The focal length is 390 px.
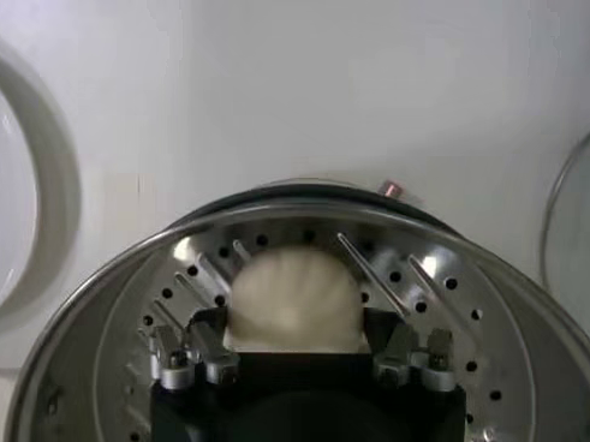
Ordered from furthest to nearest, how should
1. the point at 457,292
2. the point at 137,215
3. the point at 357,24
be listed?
1. the point at 137,215
2. the point at 357,24
3. the point at 457,292

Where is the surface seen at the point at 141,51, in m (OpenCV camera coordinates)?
(-0.143, -0.158, 0.358)

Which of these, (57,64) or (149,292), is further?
(57,64)

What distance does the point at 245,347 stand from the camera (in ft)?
0.72

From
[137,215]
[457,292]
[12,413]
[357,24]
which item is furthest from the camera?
[137,215]

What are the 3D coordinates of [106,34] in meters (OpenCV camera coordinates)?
(-0.176, -0.174, 0.356)

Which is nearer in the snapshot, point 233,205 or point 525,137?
point 233,205

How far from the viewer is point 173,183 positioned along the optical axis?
379mm

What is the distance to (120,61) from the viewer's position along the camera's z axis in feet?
1.18

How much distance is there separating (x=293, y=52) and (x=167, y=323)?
25.6 cm

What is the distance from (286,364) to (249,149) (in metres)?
0.25

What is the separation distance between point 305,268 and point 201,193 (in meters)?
0.19

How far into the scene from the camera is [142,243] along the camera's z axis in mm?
166

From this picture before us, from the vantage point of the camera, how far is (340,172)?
37.3 centimetres

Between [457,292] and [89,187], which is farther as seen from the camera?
[89,187]

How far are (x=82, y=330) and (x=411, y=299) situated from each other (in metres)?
0.19

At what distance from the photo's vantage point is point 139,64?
360mm

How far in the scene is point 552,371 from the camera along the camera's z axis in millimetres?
222

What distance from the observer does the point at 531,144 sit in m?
0.36

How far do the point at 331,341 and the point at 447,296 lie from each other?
0.08 metres

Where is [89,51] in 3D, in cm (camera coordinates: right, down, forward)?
(-19.4, -16.0, 35.9)

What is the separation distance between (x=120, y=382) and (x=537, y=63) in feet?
1.36

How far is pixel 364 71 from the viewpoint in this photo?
35.7 centimetres
